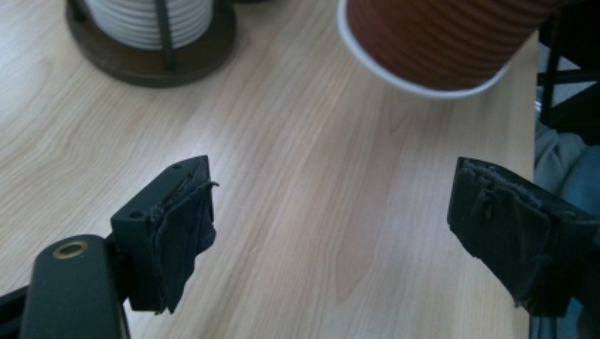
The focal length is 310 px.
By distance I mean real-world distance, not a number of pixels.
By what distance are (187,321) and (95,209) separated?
7.7cm

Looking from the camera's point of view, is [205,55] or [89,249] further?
[205,55]

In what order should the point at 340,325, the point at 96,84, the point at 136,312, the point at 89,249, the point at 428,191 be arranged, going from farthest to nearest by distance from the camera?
the point at 428,191 > the point at 96,84 > the point at 340,325 > the point at 136,312 > the point at 89,249

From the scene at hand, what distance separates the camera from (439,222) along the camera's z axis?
0.21 metres

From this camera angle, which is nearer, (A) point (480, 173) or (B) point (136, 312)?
(A) point (480, 173)

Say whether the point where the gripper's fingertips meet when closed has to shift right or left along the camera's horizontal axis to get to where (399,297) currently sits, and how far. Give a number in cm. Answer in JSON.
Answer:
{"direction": "right", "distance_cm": 5.1}

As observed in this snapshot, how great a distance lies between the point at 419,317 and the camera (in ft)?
0.60

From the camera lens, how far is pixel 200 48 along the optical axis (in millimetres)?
206

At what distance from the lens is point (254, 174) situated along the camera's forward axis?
19.3 cm

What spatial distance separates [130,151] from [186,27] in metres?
0.08

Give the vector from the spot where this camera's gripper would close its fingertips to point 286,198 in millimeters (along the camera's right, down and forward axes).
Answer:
(-18, 11, 79)

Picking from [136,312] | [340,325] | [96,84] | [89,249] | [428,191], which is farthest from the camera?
[428,191]

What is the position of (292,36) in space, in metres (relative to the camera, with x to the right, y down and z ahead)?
(-0.006, -0.108, 0.247)

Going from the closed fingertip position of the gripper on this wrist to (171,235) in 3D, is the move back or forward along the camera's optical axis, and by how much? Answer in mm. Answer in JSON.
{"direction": "back", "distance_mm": 38}

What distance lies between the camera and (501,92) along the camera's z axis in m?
0.28

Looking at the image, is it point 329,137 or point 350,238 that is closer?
point 350,238

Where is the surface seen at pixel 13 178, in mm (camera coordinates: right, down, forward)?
(-150, 5, 160)

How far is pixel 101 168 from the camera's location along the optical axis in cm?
17.2

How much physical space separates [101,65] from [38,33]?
0.159 ft

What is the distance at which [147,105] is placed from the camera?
0.19 m

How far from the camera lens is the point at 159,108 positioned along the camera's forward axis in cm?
19.5

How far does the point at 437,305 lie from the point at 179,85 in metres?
0.22

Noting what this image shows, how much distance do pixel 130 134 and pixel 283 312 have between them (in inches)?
5.38

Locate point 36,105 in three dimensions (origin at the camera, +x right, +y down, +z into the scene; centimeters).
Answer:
(-15.3, -3.8, 17.7)

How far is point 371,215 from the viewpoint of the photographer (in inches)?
7.96

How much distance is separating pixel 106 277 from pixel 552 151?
0.35 metres

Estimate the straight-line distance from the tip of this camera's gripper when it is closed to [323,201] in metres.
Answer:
0.09
